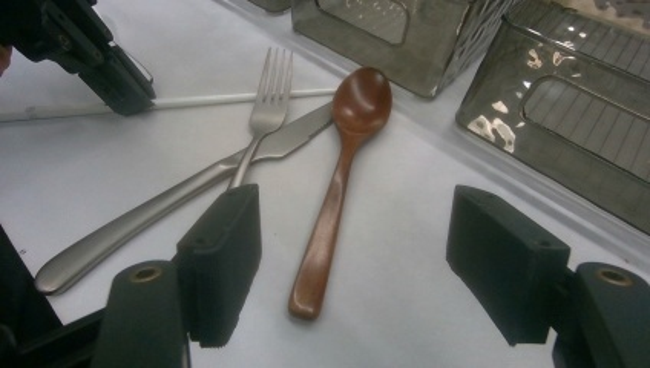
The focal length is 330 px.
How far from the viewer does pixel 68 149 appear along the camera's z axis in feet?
0.692

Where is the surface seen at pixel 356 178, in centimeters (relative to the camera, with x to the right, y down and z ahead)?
(2.0, -0.3, 21.0)

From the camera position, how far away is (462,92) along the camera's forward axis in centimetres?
26.5

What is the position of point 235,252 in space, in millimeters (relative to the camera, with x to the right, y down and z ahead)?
(-20, 16, 76)

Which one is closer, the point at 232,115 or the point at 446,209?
the point at 446,209

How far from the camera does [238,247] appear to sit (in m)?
0.079

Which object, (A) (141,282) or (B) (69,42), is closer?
(A) (141,282)

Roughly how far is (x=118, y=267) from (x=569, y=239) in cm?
24.7

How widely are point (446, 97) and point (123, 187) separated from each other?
23.5 cm

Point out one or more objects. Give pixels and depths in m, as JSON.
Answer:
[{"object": "wooden spoon", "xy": [338, 177], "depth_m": 0.197}]

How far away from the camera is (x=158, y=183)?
20.0 cm

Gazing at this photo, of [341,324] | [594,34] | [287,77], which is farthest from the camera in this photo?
[594,34]

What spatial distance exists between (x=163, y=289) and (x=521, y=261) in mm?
72

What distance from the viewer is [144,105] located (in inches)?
8.93

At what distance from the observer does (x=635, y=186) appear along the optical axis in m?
0.181

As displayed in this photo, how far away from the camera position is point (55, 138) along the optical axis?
0.216 metres

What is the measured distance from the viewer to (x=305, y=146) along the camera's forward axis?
22.3 cm

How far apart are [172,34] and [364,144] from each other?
20.6 cm
